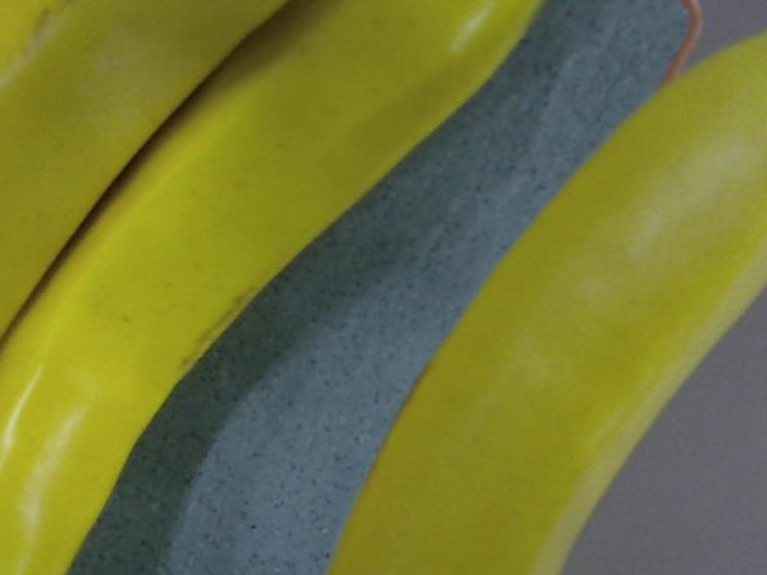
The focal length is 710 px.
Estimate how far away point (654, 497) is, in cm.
29.3
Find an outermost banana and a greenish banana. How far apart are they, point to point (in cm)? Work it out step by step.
Outermost banana: at (650, 253), depth ≈ 8.9 cm
Greenish banana: at (412, 14), depth ≈ 12.7 cm
Difference in the image plane ≈ 5.3 cm
Depth difference = 12.7 - 8.9 = 3.8 cm
Straight-line distance = √(difference in the image plane² + depth difference²) = √(5.3² + 3.8²) = 6.5 cm
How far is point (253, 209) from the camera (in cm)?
13.9
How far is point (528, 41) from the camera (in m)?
0.16
